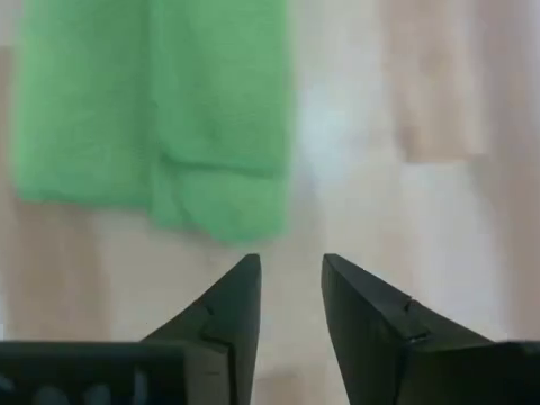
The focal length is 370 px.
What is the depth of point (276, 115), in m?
0.156
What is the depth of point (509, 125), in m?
0.175
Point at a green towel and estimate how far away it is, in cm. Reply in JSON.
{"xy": [151, 124], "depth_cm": 15.1}
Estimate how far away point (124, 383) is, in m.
0.036
